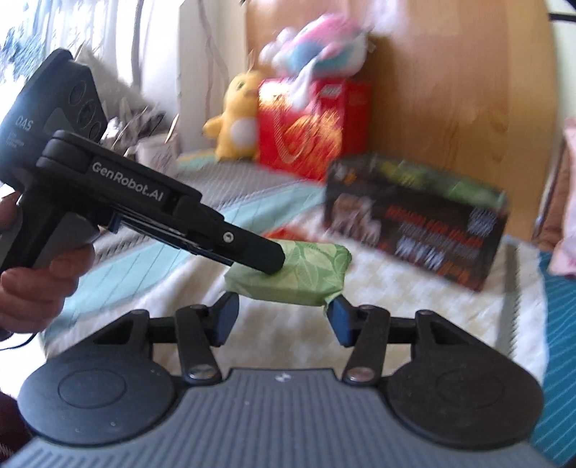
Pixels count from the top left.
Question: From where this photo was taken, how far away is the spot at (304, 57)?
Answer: Looks like 14.9 inches.

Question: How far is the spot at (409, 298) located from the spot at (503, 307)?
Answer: Estimated: 4.0 inches.

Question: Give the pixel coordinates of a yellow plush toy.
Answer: (238, 115)

